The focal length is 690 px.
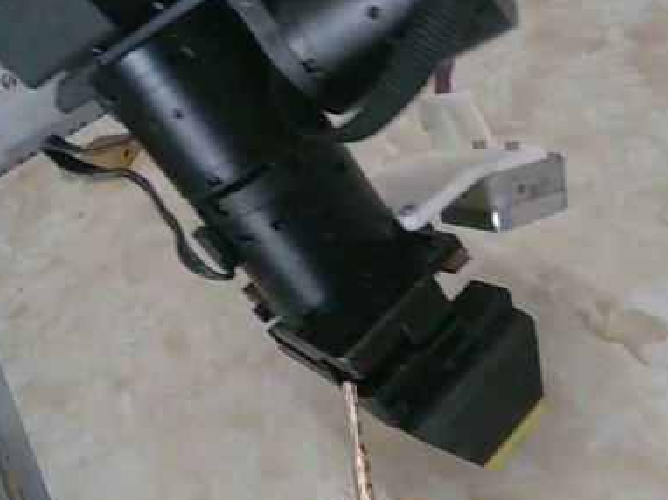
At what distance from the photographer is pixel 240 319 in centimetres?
41.7

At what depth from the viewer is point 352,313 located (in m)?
0.23

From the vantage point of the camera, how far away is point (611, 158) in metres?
0.42

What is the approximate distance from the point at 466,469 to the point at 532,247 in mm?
141

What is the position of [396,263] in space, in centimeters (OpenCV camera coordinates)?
(2.2, 0.5, 24.0)

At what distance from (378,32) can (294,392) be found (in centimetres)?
23.2

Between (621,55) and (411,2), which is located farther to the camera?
(621,55)

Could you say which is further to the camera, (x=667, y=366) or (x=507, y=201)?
(x=667, y=366)

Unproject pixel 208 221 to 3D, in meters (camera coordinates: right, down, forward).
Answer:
(-0.041, -0.009, 0.229)

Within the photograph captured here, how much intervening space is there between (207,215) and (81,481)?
0.704 ft

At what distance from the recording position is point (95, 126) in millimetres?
661

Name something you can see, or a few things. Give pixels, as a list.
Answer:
- key [361,450]

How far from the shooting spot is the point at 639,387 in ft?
1.00

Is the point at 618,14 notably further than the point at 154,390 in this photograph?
Yes

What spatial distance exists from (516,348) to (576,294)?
13.4 cm

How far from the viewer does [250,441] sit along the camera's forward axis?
351 mm

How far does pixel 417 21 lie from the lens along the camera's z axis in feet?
0.57

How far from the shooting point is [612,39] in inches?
20.01
